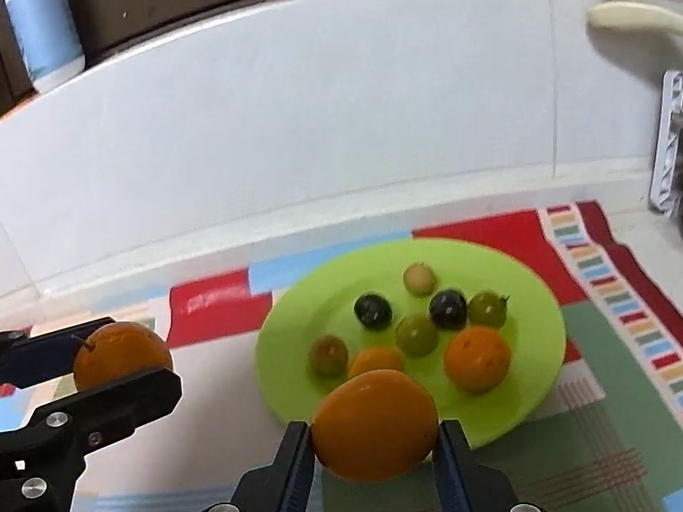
1. Tallying items from right to left across the image, does the smooth orange at pixel [376, 427] get tallied before the soap bottle at pixel [55, 62]?
Yes.
2. To keep the soap bottle at pixel [55, 62] from colliding with the smooth orange at pixel [376, 427], which sideways direction in the image should it not be moved, right or left?
Right.
3. After a quarter turn clockwise of the image, which of the soap bottle at pixel [55, 62] or the smooth orange at pixel [376, 427] lies closer to the left edge?
The smooth orange.
4. Moving the smooth orange at pixel [376, 427] and the green fruit at pixel [415, 335] only sideways so that one eclipses the other as seen from the camera, which does the eclipsing, the green fruit at pixel [415, 335] or the smooth orange at pixel [376, 427]?
The smooth orange.
